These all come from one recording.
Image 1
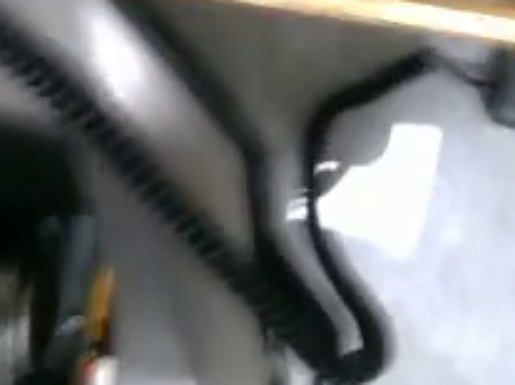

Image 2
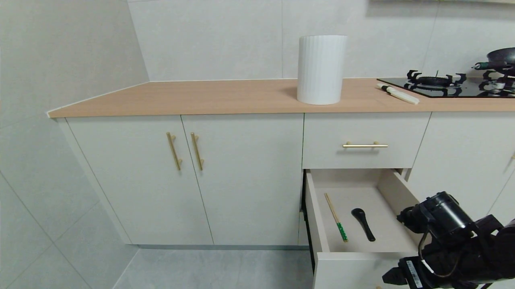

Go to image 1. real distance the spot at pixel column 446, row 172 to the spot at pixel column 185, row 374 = 0.34 m
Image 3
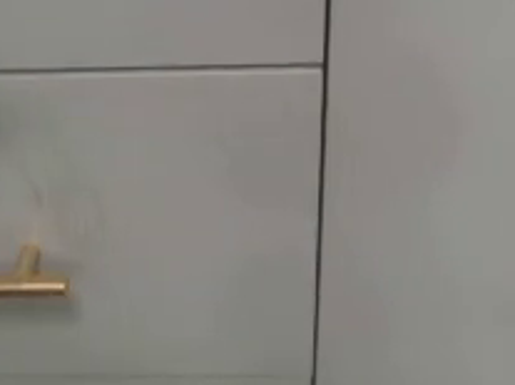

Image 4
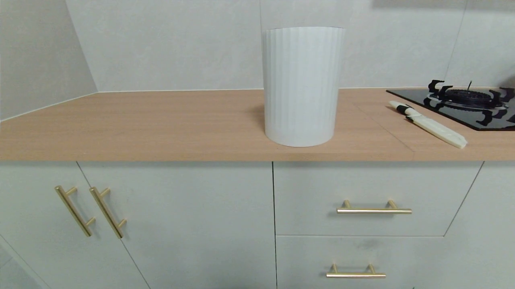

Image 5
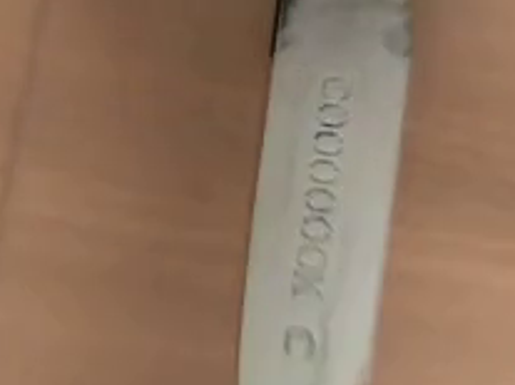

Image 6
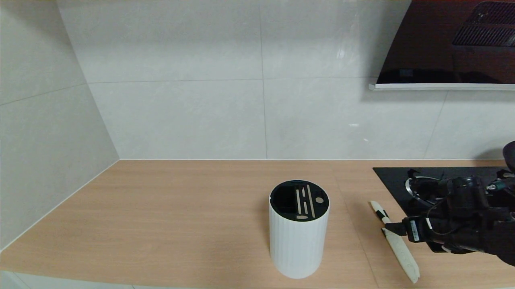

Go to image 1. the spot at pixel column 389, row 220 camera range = 0.75 m
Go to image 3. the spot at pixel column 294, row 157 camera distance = 0.42 m
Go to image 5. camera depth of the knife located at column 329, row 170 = 0.27 m
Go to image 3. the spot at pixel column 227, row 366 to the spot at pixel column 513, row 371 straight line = 0.19 m
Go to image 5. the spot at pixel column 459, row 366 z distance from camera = 0.28 m
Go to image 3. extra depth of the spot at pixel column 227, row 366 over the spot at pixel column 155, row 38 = 0.18 m
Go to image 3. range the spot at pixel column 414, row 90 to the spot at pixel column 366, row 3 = 0.05 m
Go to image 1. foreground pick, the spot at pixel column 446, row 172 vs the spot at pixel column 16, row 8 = the spot at pixel column 16, row 8
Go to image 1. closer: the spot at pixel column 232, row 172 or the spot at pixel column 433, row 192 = the spot at pixel column 232, row 172
